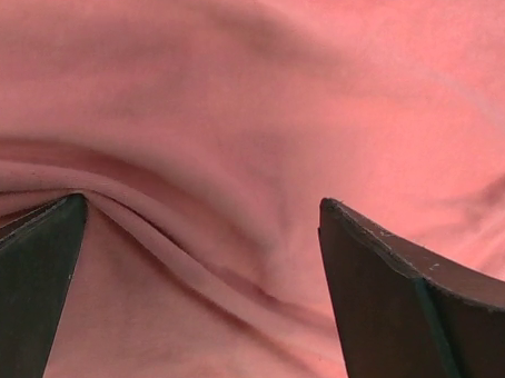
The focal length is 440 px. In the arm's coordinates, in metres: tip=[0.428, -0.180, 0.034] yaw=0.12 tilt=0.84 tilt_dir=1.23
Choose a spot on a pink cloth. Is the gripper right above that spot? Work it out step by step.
Pink cloth: at (210, 60)
Where the gripper would land: (175, 193)
Offset right in the picture ≈ 0.013 m
Offset up in the picture ≈ 0.050 m
Picture right, in the arm's axes = (cos(yaw), sin(yaw)) = (cos(0.12), sin(0.12)) = (0.993, 0.120)
Picture up, in the arm's axes = (-sin(yaw), cos(yaw)) = (-0.120, 0.993)
Move = offset right * picture right + offset up * picture up = 0.013 * (0.993, 0.120) + 0.050 * (-0.120, 0.993) = (0.007, 0.051) m
Goal = tip + move = (0.428, -0.180) + (0.007, 0.051) = (0.435, -0.129) m
Length of the move = sqrt(0.007^2 + 0.051^2) = 0.051 m
Lined up (within 0.02 m)? 0.051 >= 0.02, so no
